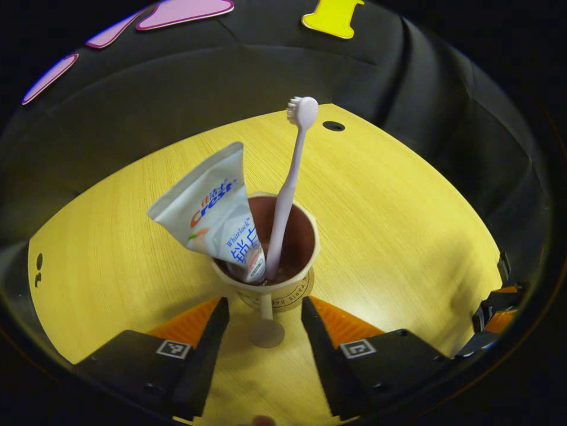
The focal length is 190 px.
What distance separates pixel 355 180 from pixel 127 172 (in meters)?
0.439

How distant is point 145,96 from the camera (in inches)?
7.49

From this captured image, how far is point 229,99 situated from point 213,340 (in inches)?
16.56

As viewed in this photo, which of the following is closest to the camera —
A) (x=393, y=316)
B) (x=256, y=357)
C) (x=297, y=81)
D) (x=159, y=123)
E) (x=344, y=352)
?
(x=344, y=352)

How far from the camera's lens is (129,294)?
0.157m

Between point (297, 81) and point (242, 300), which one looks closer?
point (242, 300)

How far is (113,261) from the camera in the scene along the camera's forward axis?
0.179 meters

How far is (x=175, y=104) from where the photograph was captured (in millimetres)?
245

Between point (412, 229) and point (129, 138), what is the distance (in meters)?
0.523

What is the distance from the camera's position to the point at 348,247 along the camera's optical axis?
223 mm

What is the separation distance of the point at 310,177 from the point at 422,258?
0.227 m

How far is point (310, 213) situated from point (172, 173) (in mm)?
246

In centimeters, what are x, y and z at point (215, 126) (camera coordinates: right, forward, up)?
(-14.5, 36.1, 21.8)

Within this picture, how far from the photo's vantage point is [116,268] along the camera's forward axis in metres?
0.173

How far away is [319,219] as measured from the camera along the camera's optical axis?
24.5 centimetres

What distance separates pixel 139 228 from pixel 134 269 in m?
0.071

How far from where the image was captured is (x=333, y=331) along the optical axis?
86mm

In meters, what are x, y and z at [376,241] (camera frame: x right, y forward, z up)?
(0.126, 0.230, -0.041)

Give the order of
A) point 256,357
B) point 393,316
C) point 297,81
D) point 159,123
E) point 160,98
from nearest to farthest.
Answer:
point 256,357 → point 393,316 → point 160,98 → point 159,123 → point 297,81

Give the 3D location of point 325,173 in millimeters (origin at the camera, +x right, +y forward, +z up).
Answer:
(70, 299, 73)

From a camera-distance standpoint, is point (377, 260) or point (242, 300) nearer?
point (242, 300)

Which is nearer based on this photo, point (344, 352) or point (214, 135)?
point (344, 352)

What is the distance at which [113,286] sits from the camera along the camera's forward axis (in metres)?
0.157
